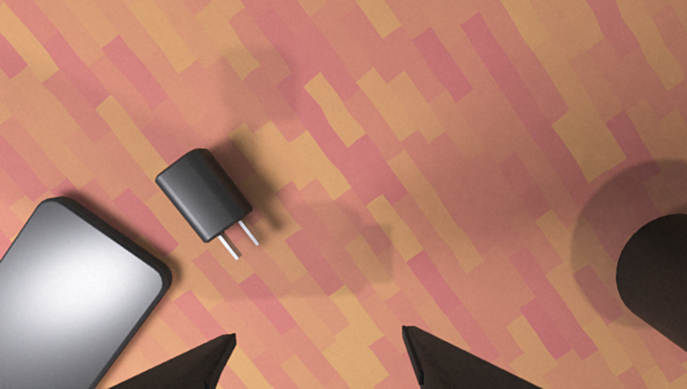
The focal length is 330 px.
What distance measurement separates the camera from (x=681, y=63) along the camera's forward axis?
170 mm

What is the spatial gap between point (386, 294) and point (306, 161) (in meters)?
0.09

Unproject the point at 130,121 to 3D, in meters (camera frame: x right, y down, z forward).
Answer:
(-0.108, -0.037, 0.169)

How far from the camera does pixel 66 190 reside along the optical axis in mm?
173

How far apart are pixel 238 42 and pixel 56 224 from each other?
0.13 meters

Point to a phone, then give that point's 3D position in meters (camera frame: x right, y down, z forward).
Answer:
(71, 297), at (-0.141, 0.053, 0.172)

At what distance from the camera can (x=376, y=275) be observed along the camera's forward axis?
0.596ft

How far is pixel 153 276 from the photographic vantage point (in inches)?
6.73

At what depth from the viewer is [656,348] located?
19.0 cm

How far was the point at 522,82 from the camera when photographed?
170 millimetres

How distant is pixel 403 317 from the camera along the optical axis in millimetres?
185

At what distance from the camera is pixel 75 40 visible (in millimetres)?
164

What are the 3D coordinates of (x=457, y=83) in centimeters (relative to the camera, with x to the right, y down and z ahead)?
(5.8, -5.7, 16.9)

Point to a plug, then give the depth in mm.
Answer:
(206, 197), 154 mm

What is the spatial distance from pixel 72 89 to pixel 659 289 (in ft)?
0.98

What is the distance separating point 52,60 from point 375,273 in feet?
0.65
